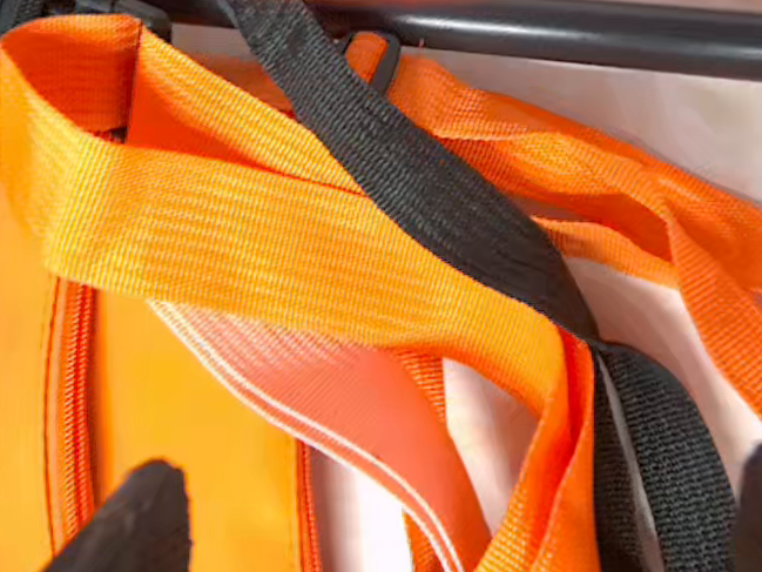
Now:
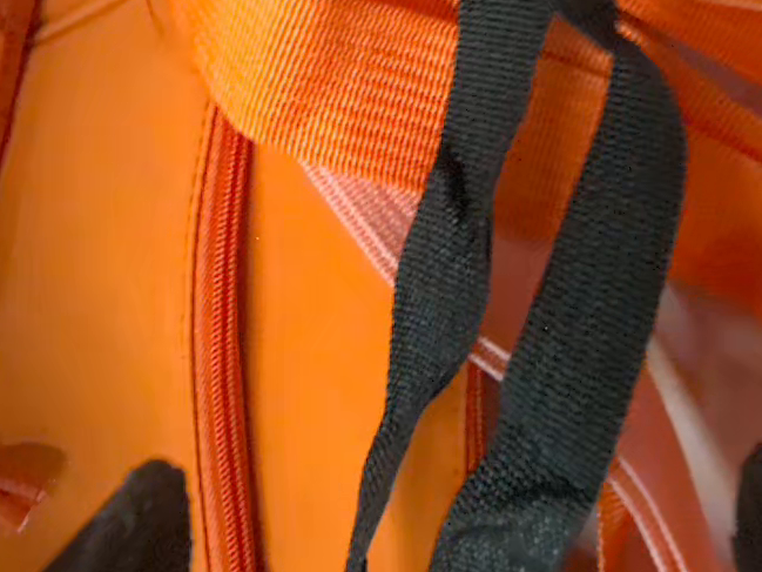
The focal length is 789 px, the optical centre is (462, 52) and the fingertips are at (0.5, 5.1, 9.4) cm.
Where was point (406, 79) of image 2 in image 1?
[195, 212]
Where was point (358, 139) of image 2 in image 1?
[152, 266]
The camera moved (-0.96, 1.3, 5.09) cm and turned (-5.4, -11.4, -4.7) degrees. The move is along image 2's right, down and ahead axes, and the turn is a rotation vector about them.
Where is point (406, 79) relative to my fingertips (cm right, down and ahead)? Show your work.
In image 1: (195, 212)
Lens distortion: small, but non-square pixels can throw off triangulation
Estimated depth ≈ 17.1 cm
Right of the camera = (x - centre x) · depth / focal length = (406 - 462) · 17.1 / 789 = -1.2 cm
Down from the camera = (y - centre y) · depth / focal length = (79 - 52) · 17.1 / 789 = 0.6 cm
Offset = (right, down, depth) - fingertips = (-1.2, 0.6, 17.1) - (0.5, 5.1, 9.4) = (-1.7, -4.5, 7.7) cm
Is that point where the fingertips would close? no
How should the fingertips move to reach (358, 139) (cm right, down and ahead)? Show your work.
In image 1: (152, 266)
Lens distortion: small, but non-square pixels can throw off triangulation
Estimated depth ≈ 17.1 cm
Right of the camera = (x - centre x) · depth / focal length = (358 - 462) · 17.1 / 789 = -2.3 cm
Down from the camera = (y - centre y) · depth / focal length = (139 - 52) · 17.1 / 789 = 1.9 cm
Offset = (right, down, depth) - fingertips = (-2.3, 1.9, 17.1) - (0.5, 5.1, 9.4) = (-2.8, -3.2, 7.7) cm
Is that point where the fingertips would close? no
